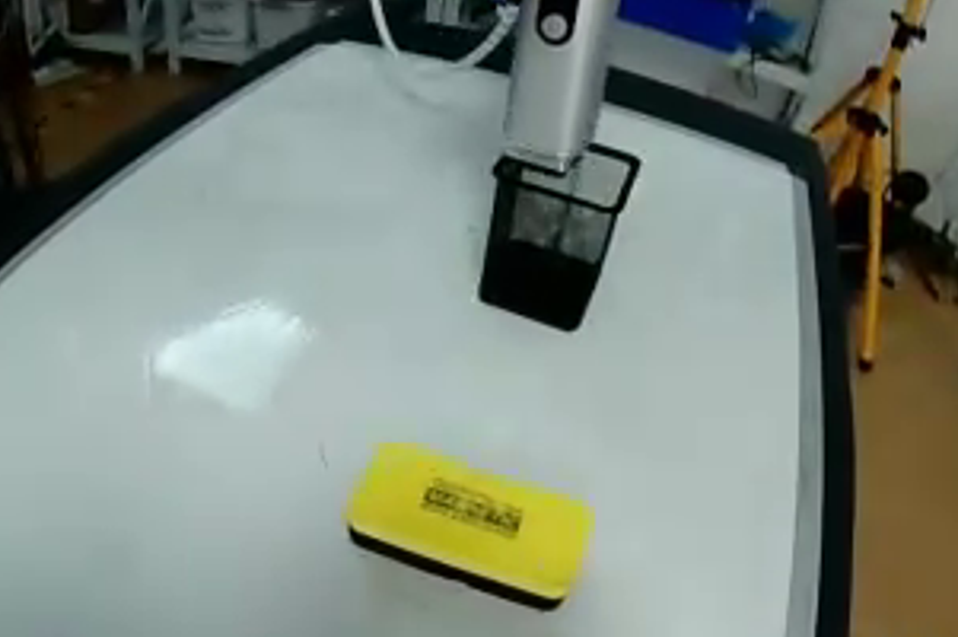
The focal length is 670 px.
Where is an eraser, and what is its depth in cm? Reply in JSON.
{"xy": [469, 527], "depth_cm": 29.9}
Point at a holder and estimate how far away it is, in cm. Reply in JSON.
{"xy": [558, 240], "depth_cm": 39.3}
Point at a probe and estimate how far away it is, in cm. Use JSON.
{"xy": [564, 1], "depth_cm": 29.5}
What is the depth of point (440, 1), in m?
1.863
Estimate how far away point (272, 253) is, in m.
0.447
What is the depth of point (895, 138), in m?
1.831
